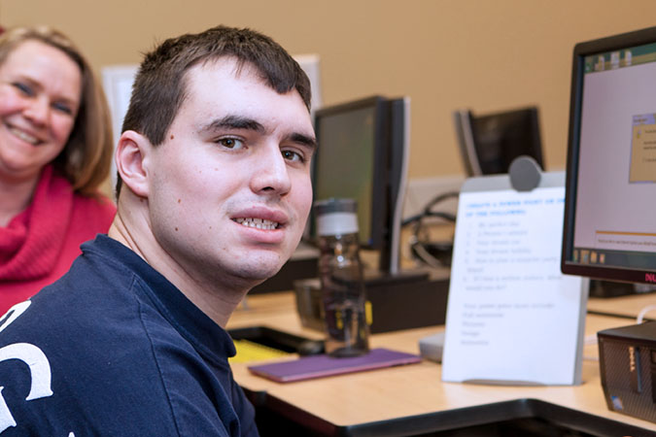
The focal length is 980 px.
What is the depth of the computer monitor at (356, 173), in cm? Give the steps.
Edge pixels: (384, 95), (380, 270)
Real size ≈ 38.3 cm
Size in pixels = √((384 - 380)² + (270 - 95)²) = 175 px
Depth = focal length · real size / size in pixels = 980 · 38.3 / 175 = 214.5 cm
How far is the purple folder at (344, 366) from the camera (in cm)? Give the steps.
Edge pixels: (256, 376), (408, 353)
Real size ≈ 26.5 cm
Size in pixels = √((408 - 256)² + (376 - 353)²) = 154 px
Depth = focal length · real size / size in pixels = 980 · 26.5 / 154 = 168.6 cm
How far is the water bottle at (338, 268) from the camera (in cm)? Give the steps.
Edge pixels: (334, 198), (349, 357)
Real size ≈ 29.6 cm
Size in pixels = √((349 - 334)² + (357 - 198)²) = 160 px
Depth = focal length · real size / size in pixels = 980 · 29.6 / 160 = 181.3 cm
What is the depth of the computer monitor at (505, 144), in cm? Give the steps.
Edge pixels: (457, 145), (542, 133)
Real size ≈ 25.0 cm
Size in pixels = √((542 - 457)² + (145 - 133)²) = 86 px
Depth = focal length · real size / size in pixels = 980 · 25.0 / 86 = 284.9 cm
